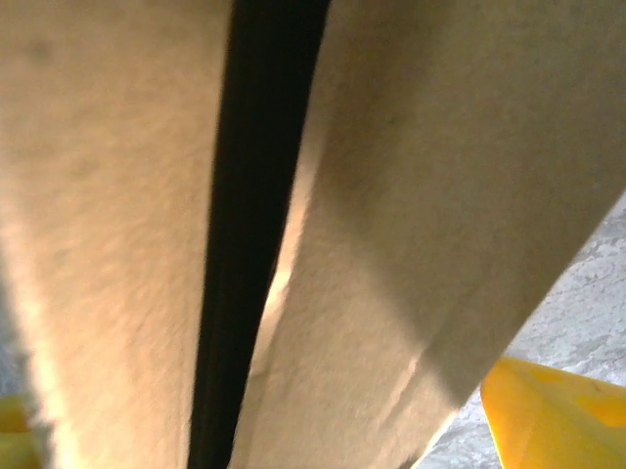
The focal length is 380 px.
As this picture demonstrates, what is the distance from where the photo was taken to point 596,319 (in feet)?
0.637

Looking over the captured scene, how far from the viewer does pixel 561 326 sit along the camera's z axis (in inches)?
7.97

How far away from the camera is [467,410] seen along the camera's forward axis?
252 millimetres

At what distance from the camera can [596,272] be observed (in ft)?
0.602

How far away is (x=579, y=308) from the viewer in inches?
7.65

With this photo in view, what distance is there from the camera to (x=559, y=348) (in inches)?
8.21

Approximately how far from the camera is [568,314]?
0.649 feet
